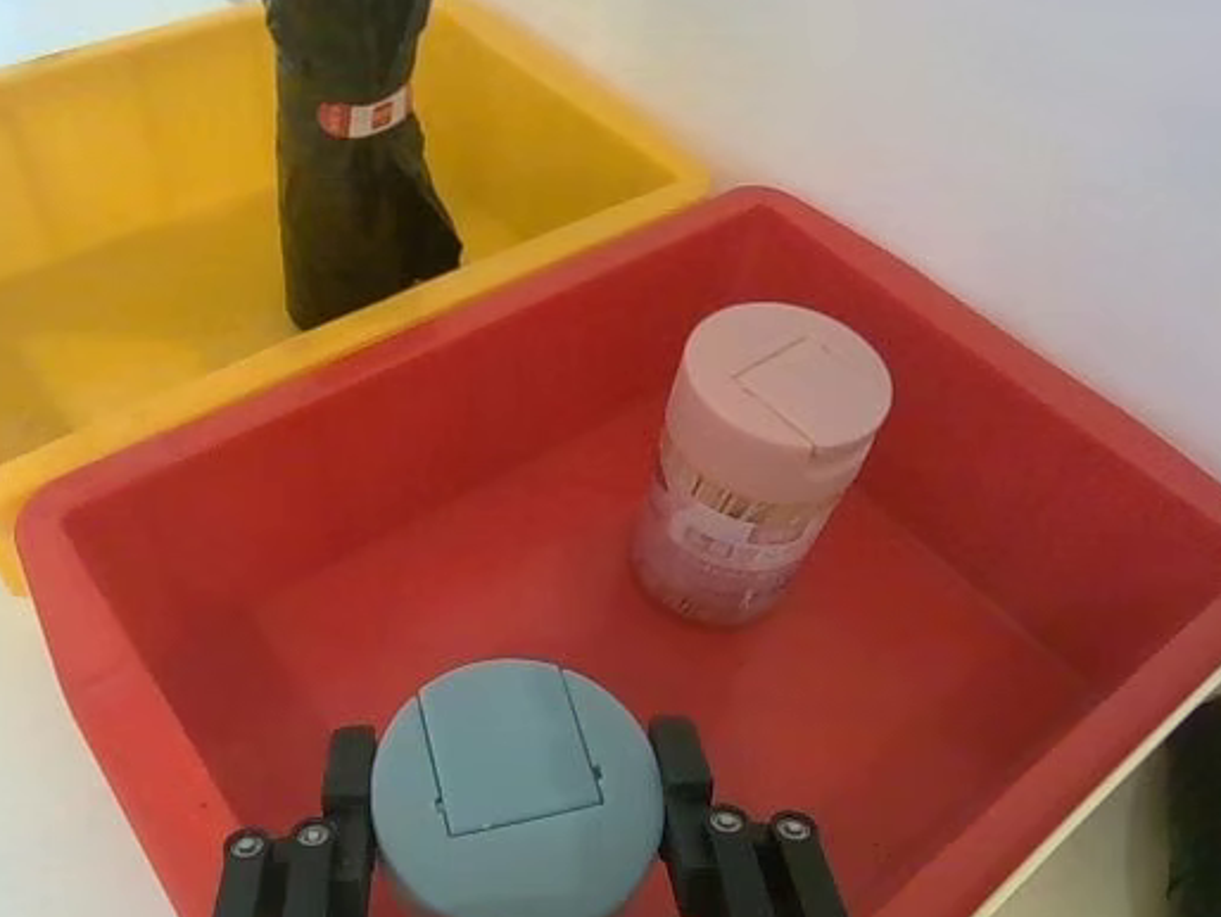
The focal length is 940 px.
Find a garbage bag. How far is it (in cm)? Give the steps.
Position in the image: (369, 231)
Edges: (280, 158), (424, 144)
Apparent size = √((424 − 280)² + (158 − 144)²) = 145 px
Real size ≈ 4.3 cm
Distance from the camera = focal length × real size / apparent size = 940 × 4.3 / 145 = 27.9 cm
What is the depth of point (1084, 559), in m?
0.25
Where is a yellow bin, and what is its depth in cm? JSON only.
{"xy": [32, 262], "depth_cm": 34.4}
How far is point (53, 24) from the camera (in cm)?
45.4
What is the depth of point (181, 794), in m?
0.17
